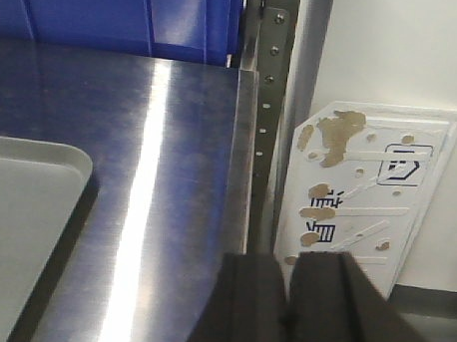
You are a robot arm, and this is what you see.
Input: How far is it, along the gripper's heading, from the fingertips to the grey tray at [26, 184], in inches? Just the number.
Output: 9.8
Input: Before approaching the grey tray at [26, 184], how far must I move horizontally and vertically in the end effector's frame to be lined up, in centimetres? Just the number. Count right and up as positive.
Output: (-19.8, -9.0)
